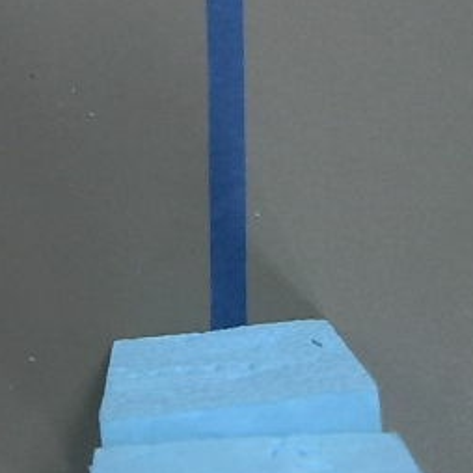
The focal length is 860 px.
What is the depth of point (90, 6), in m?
0.23
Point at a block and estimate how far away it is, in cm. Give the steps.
Pixel: (267, 377)
Endpoints: (107, 388), (369, 375)
Apparent size = √((369 − 107)² + (388 − 375)²) = 262 px
True size ≈ 5.9 cm
Distance from the camera = focal length × true size / apparent size = 860 × 5.9 / 262 = 19.4 cm
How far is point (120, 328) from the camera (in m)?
0.23
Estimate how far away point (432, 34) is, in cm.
23.7
